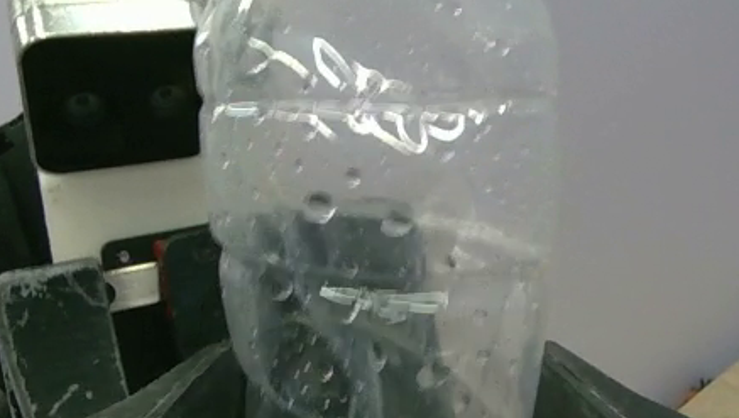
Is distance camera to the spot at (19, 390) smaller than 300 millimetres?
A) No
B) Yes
B
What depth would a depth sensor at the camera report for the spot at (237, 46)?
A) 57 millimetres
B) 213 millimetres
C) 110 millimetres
C
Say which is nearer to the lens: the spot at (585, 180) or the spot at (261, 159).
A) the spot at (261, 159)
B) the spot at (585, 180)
A
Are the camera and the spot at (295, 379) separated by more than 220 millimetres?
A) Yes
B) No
B
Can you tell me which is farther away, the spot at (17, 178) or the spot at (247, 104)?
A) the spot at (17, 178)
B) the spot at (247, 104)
A
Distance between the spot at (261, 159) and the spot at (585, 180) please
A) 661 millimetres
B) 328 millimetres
A
